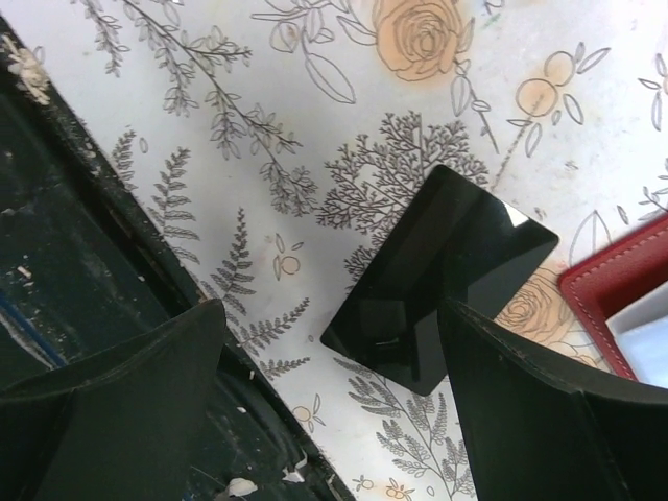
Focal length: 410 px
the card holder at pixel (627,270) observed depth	14.5 cm
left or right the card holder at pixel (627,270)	right
